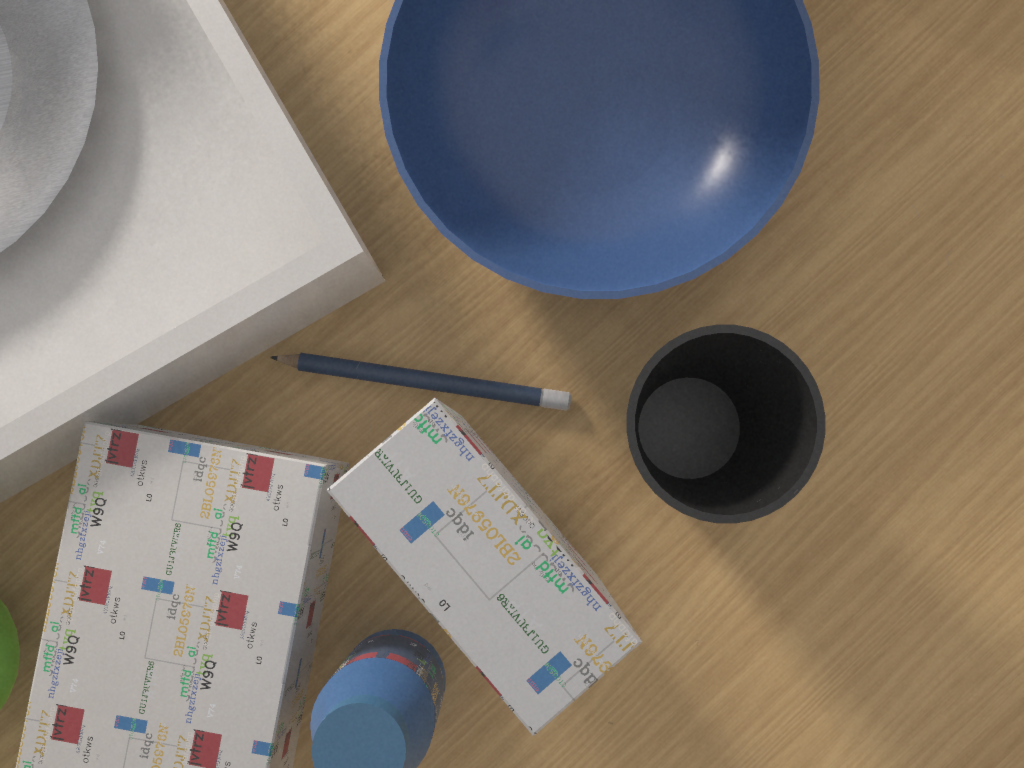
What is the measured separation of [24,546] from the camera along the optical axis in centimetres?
49.4

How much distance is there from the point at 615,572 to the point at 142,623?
0.618ft

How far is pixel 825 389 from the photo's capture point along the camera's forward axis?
0.498m

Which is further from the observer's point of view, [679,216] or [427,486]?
[679,216]

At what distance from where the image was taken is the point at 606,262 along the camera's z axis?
1.581 feet

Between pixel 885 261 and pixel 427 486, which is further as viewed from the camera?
pixel 885 261

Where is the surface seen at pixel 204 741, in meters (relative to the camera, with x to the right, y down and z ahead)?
(-0.111, 0.129, 0.427)

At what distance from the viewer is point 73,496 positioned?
17.00 inches

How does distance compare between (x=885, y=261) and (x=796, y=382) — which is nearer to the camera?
(x=796, y=382)

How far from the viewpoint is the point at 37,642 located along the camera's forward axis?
0.492m

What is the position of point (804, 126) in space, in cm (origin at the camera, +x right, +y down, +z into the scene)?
(11.2, -9.9, 45.6)

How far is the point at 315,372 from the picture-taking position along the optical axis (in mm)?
493

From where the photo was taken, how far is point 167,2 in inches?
19.84

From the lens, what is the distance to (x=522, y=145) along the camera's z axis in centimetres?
49.9

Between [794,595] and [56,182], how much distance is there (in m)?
0.348

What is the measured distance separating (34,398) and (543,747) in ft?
0.841
